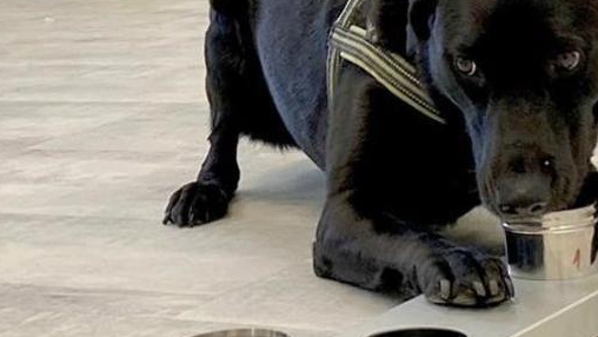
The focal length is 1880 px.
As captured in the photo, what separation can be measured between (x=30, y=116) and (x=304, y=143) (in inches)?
55.7

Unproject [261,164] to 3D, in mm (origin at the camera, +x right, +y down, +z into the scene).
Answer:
(-62, -7, 3137)

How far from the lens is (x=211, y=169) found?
282 centimetres

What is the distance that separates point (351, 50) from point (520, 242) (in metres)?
0.36

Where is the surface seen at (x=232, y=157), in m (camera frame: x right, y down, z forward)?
(-0.10, -0.02, 2.84)

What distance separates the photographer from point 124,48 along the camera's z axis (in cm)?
486

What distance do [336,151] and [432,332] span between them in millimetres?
425

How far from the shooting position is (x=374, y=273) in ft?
6.97

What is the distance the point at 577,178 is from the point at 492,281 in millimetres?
138

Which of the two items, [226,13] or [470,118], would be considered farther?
[226,13]

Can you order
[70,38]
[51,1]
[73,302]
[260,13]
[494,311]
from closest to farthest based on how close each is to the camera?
[494,311], [73,302], [260,13], [70,38], [51,1]

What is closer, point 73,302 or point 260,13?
point 73,302

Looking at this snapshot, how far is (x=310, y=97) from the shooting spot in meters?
2.49

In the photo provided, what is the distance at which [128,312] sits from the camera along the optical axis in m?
2.21

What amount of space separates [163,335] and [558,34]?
557mm

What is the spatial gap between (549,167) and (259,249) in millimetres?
680

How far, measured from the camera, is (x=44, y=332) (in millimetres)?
2153

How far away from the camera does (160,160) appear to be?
126 inches

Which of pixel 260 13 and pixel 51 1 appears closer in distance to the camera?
pixel 260 13

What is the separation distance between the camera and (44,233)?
2699mm

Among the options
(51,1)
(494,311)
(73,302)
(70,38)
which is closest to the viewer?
(494,311)

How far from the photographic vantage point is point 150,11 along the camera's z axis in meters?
5.77

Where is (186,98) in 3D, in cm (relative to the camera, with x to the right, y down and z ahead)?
(-23, -14, 389)
